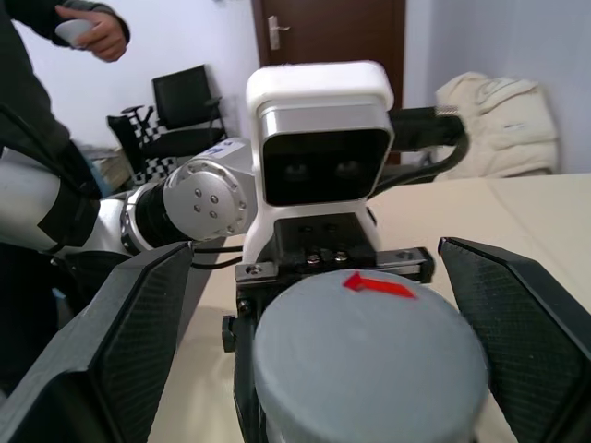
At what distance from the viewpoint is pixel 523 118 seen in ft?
2.873

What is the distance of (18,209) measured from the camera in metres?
0.236

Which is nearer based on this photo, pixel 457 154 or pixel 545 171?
pixel 457 154

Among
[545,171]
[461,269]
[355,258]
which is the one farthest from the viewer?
[545,171]

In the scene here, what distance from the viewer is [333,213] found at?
151mm

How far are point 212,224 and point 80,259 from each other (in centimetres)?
11.4

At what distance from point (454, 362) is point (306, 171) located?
7.6 centimetres

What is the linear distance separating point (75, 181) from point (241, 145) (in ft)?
0.451

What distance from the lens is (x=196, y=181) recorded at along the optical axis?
23.0cm

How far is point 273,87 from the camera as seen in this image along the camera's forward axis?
0.106 meters

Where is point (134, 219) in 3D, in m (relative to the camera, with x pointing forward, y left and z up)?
(0.261, 0.111, 0.001)

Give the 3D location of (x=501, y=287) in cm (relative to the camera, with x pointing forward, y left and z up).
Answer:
(7.4, -4.4, -1.4)

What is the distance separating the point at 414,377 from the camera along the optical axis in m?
0.068

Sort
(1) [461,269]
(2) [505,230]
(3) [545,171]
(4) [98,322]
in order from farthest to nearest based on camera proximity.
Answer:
(3) [545,171]
(2) [505,230]
(1) [461,269]
(4) [98,322]

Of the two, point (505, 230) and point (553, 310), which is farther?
point (505, 230)

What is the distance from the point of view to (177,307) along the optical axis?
0.287 feet

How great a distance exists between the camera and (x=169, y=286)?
83 mm

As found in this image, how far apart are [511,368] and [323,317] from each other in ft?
0.123

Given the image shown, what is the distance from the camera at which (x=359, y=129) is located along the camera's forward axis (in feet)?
0.354

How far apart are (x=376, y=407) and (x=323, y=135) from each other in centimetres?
7.4

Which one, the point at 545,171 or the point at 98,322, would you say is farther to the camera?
the point at 545,171

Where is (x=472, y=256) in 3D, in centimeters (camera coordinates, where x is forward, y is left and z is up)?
(8.6, -4.3, -0.8)

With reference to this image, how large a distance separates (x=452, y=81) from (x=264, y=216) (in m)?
1.195
